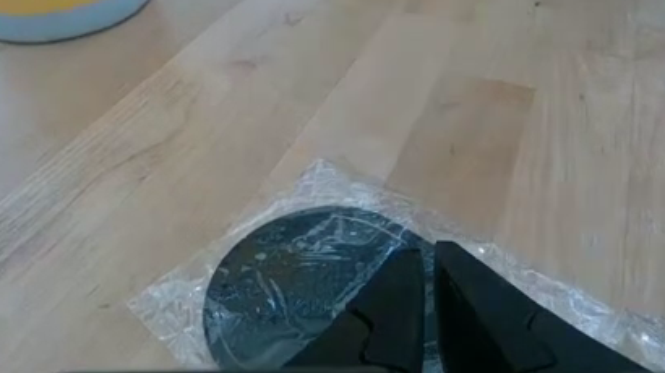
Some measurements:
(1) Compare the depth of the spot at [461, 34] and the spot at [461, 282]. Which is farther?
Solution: The spot at [461, 34]
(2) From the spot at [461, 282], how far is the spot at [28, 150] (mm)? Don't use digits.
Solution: Two hundred twenty-five millimetres
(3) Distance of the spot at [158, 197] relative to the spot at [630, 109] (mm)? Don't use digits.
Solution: Two hundred seventeen millimetres
